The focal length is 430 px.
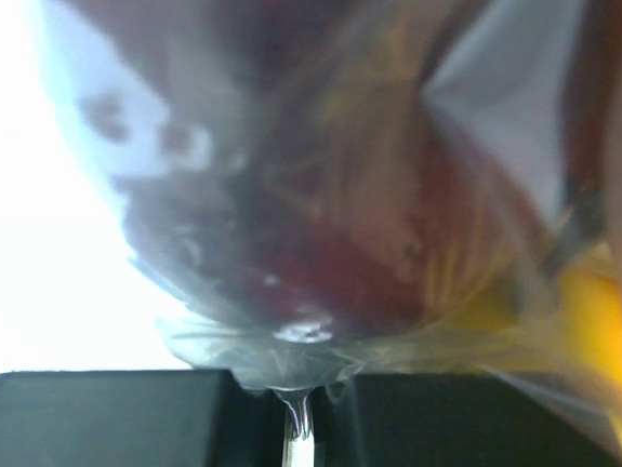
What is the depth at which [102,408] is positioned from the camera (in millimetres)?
30

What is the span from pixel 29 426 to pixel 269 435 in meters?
0.026

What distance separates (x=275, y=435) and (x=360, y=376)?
21 millimetres

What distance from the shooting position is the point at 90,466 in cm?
2.8

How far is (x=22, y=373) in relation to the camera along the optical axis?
0.032m

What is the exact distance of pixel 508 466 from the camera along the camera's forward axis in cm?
2.8

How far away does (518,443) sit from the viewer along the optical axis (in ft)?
0.094

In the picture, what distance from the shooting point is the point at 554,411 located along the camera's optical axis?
0.031m

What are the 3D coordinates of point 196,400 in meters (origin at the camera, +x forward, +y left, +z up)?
(0.031, 0.009, -0.012)

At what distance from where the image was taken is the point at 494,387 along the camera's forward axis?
3.2 cm

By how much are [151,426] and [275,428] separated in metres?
0.020

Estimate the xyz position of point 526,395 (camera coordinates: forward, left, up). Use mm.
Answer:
(32, -17, -12)

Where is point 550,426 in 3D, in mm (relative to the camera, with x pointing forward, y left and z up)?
(30, -17, -14)

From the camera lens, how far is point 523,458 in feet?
0.094

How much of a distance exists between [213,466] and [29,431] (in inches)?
0.52

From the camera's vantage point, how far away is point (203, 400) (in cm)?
3.1
